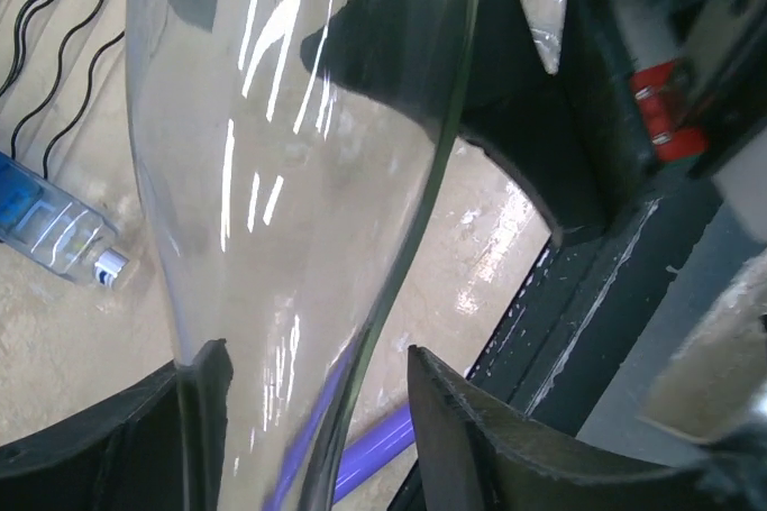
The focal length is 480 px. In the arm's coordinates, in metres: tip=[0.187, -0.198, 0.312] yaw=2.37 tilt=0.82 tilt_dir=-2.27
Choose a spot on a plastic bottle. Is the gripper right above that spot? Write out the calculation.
Plastic bottle: at (23, 207)
Spot straight below the gripper: (349, 292)
Error right in the image ≈ -0.259 m
Error up in the image ≈ 0.071 m
Image right, in the arm's axes = (cos(yaw), sin(yaw)) = (cos(2.37), sin(2.37)) = (-0.717, 0.697)
Image up, in the arm's axes = (-sin(yaw), cos(yaw)) = (-0.697, -0.717)
Move = error right * image right + error up * image up = -0.259 * (-0.717, 0.697) + 0.071 * (-0.697, -0.717) = (0.136, -0.231) m
Goal = tip + move = (0.187, -0.198) + (0.136, -0.231) = (0.323, -0.429) m
Distance to move = sqrt(0.136^2 + (-0.231)^2) = 0.268 m
Lined up (within 0.02 m)? 0.268 >= 0.02, so no
